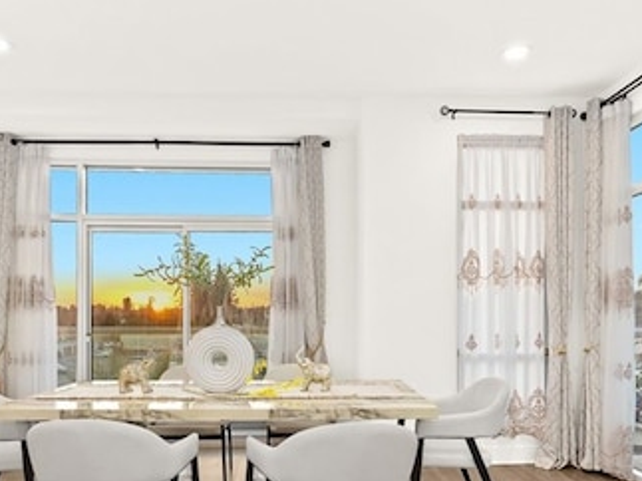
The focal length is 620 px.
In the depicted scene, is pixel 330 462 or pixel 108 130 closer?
pixel 330 462

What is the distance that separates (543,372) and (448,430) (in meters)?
1.96

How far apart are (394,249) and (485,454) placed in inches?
65.9

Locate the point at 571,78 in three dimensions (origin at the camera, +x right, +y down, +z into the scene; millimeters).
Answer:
(1759, -1124, 4458)

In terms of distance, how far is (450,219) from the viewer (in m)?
4.73

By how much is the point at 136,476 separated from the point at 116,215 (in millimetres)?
3917

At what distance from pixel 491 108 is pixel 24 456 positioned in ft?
12.7

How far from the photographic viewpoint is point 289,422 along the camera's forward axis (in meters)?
2.70

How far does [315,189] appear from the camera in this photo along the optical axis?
5400 mm

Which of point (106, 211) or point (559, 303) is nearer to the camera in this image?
point (559, 303)

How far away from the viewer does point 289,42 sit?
12.9ft

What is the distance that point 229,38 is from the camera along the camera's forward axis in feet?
12.8

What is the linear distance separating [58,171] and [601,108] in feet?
14.7

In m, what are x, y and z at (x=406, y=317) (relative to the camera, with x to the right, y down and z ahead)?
(0.64, 0.58, 4.64)

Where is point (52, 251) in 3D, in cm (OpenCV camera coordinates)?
(-234, 11, 549)

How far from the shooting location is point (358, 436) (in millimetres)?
1993

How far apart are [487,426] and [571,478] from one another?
165cm

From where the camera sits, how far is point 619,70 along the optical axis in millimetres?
4322

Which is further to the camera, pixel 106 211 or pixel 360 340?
pixel 106 211

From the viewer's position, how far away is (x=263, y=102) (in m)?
5.02

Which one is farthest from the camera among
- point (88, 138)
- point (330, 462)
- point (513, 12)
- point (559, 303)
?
point (88, 138)

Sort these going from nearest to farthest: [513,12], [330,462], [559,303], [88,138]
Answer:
[330,462] → [513,12] → [559,303] → [88,138]

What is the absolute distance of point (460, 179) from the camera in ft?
15.5
